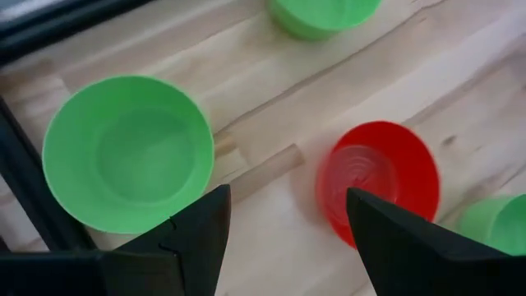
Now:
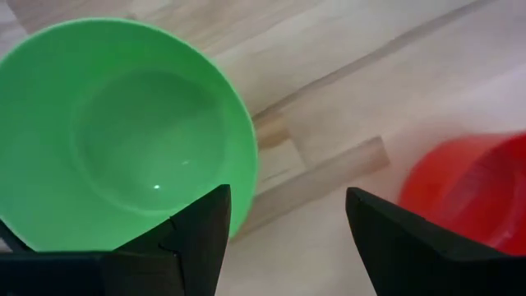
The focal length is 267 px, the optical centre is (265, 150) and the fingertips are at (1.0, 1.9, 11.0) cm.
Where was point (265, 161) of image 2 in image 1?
[221, 165]
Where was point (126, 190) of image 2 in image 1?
[127, 190]
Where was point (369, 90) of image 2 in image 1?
[284, 114]
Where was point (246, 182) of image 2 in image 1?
[205, 181]
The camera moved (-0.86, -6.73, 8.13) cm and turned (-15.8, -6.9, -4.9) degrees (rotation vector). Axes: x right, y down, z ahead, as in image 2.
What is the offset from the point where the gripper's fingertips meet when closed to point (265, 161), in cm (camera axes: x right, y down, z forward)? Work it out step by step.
Match in image 1: (221, 165)
Lens distortion: small
Corrected for the turn = (221, 165) rotated by (15.8, 6.9, 4.9) degrees = (255, 88)
Disparity in y = 88 − 161 = -73 px
Pixels from centre = 88 − 150 = -62 px
Depth = (focal length × move down − pixels from centre × move ahead) ÷ disparity = (267 × (-6.73) − (-62) × 8.13) ÷ (-73) = (-1796.91 − (-504.06)) ÷ (-73) = -1292.85 ÷ (-73) = 17.7 cm
Right of the camera = (x − centre x) × depth ÷ focal length = (265 − 265) × 17.7 ÷ 267 = 0.0 cm
Down from the camera = (y − centre y) × depth ÷ focal length = (161 − 150) × 17.7 ÷ 267 = 0.7 cm
From the fingertips = (right, down, depth) − fingertips = (0.0, 0.7, 17.7) − (1.0, 1.9, 11.0) = (-1.0, -1.2, 6.7) cm
Is that point where the fingertips would close? no
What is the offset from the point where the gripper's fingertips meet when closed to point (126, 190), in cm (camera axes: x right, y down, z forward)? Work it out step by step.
Match in image 1: (127, 190)
Lens distortion: small
Corrected for the turn = (127, 190) rotated by (15.8, 6.9, 4.9) degrees = (166, 106)
Disparity in y = 106 − 190 = -84 px
Pixels from centre = 106 − 150 = -44 px
Depth = (focal length × move down − pixels from centre × move ahead) ÷ disparity = (267 × (-6.73) − (-44) × 8.13) ÷ (-84) = (-1796.91 − (-357.72)) ÷ (-84) = -1439.19 ÷ (-84) = 17.1 cm
Right of the camera = (x − centre x) × depth ÷ focal length = (126 − 265) × 17.1 ÷ 267 = -8.9 cm
Down from the camera = (y − centre y) × depth ÷ focal length = (190 − 150) × 17.1 ÷ 267 = 2.6 cm
From the fingertips = (right, down, depth) − fingertips = (-8.9, 2.6, 17.1) − (1.0, 1.9, 11.0) = (-9.9, 0.7, 6.1) cm
Is that point where the fingertips would close? no
